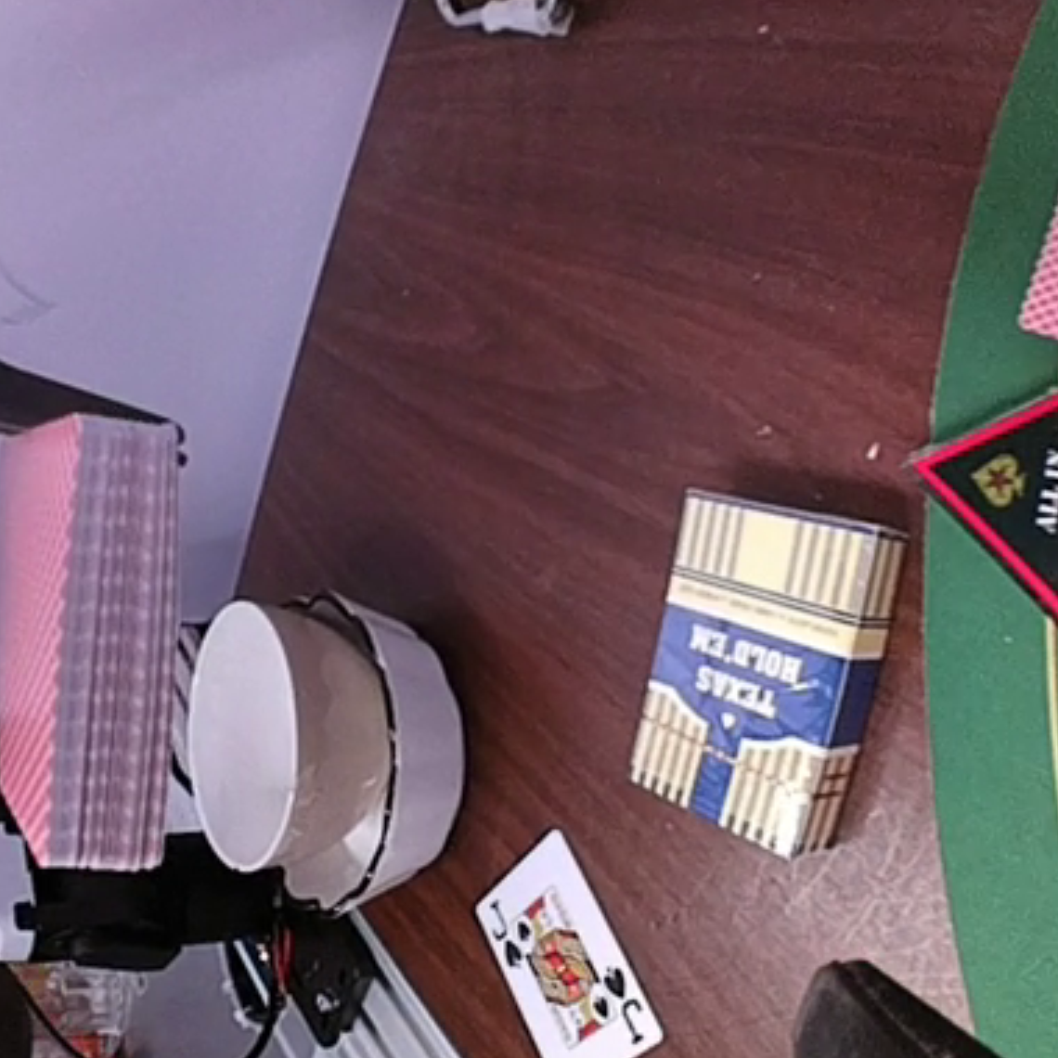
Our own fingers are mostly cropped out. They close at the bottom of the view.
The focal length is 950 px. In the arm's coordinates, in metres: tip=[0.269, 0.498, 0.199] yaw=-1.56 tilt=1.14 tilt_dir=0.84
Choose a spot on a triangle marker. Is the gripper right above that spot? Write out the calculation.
Triangle marker: at (1031, 483)
Spot straight below the gripper: (1042, 848)
Gap right in the image ~ 0.012 m
Gap up in the image ~ 0.086 m
Image right, in the arm's axes = (cos(yaw), sin(yaw)) = (cos(-1.56), sin(-1.56)) = (0.011, -1.000)
Image up, in the arm's axes = (-sin(yaw), cos(yaw)) = (1.000, 0.011)
Move = gap right * image right + gap up * image up = 0.012 * (0.011, -1.000) + 0.086 * (1.000, 0.011) = (0.086, -0.011) m
Goal = tip + move = (0.269, 0.498) + (0.086, -0.011) = (0.355, 0.487) m
Distance to move = sqrt(0.086**2 + (-0.011)**2) = 0.087 m
Lined up (within 0.02 m)? 0.087 >= 0.02, so no
